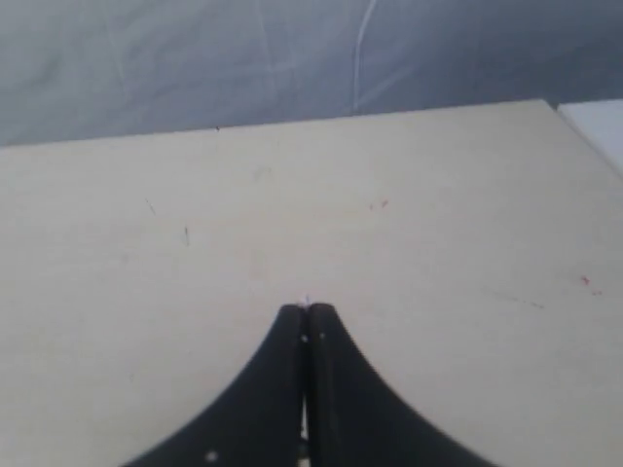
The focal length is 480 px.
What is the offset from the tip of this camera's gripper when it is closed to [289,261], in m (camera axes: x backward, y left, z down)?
(-0.326, 0.019, 0.013)

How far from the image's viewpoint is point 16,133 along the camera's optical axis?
763 millimetres

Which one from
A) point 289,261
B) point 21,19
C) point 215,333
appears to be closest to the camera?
point 215,333

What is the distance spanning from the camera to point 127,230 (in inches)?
19.18

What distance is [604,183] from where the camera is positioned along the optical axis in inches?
20.32

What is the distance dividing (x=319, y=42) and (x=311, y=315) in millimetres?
671

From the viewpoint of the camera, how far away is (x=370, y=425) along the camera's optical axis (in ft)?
0.222

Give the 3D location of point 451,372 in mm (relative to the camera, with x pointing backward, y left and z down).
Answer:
(-354, -103, 117)

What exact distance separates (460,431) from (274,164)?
349mm

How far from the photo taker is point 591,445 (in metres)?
0.311

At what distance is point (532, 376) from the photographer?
349 millimetres

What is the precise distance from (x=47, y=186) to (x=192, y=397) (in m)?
0.338

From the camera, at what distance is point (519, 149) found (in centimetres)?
57.1

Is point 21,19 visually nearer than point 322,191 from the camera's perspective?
No

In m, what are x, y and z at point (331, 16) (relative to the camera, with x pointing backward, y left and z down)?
(-0.698, -0.031, -0.286)

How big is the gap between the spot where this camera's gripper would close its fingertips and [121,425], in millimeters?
274

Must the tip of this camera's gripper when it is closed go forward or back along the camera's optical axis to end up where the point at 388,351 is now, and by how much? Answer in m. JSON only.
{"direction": "forward", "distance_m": 0.249}

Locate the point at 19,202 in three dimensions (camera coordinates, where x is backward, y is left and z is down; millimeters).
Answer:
(-528, 317, -11)

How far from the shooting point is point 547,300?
1.318 ft

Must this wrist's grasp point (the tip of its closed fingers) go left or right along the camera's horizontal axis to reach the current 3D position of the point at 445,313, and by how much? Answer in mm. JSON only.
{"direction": "right", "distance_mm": 111}

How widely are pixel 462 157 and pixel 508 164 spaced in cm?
5.0

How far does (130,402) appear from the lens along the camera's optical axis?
0.346 metres

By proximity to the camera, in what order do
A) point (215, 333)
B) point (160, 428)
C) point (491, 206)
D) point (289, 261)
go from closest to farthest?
1. point (160, 428)
2. point (215, 333)
3. point (289, 261)
4. point (491, 206)

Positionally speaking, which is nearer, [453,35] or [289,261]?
[289,261]

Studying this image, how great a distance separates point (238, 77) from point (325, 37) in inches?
5.76

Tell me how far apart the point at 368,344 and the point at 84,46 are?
59.9cm
